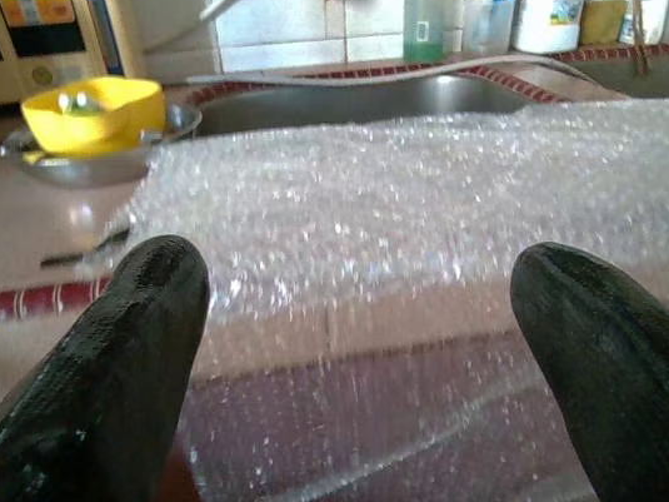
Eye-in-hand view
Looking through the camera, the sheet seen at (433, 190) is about 304 millimeters away.
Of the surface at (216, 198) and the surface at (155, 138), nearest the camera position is the surface at (216, 198).
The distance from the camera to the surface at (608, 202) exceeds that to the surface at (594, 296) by 215 millimeters.
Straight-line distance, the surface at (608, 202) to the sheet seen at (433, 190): 101 millimeters.
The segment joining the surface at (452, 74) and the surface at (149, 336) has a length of 704 millimeters.
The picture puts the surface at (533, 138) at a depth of 349 millimeters.
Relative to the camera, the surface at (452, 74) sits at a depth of 701 millimeters.
